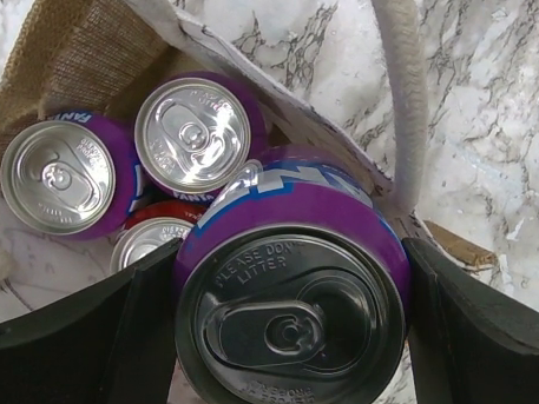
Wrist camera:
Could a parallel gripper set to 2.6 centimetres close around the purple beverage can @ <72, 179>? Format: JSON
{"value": false}
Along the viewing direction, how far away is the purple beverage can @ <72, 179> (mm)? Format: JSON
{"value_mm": 216}
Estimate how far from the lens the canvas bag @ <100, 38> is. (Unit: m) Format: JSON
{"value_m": 0.215}
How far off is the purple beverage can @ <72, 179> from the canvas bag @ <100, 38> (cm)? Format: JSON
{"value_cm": 6.8}
